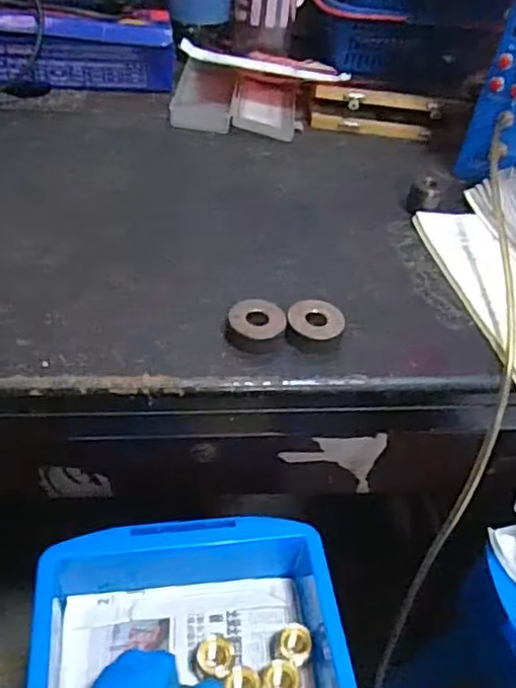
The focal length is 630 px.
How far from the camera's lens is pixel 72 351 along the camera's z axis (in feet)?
1.373

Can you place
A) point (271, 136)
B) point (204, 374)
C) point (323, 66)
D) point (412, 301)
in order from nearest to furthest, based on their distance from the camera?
point (204, 374) → point (412, 301) → point (271, 136) → point (323, 66)

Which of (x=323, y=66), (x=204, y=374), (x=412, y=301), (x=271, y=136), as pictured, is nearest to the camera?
(x=204, y=374)

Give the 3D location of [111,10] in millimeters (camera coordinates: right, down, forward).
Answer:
(-164, -372, 695)

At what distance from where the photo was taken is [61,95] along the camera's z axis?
2.235ft

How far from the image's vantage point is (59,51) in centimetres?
65.9

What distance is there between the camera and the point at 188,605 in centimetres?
58.6

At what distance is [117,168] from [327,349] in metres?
0.292

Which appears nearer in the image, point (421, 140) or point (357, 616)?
point (421, 140)

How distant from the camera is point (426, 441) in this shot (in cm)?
72.7

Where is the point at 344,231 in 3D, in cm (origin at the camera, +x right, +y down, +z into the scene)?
(7.6, -10.0, 55.9)

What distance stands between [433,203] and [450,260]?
0.071 m

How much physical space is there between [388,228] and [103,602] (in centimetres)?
42.6

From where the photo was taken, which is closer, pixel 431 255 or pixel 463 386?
pixel 463 386

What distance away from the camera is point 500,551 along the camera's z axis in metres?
0.571

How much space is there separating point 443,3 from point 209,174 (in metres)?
0.391

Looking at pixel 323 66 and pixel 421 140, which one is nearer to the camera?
pixel 421 140

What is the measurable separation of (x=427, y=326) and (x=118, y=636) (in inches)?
14.80

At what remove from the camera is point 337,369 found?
0.436 m

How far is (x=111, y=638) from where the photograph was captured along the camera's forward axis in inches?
22.06

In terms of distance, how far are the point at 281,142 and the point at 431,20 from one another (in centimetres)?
28.1

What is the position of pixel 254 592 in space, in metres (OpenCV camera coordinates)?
(-0.003, 0.231, 0.600)

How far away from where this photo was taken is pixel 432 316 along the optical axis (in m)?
0.486
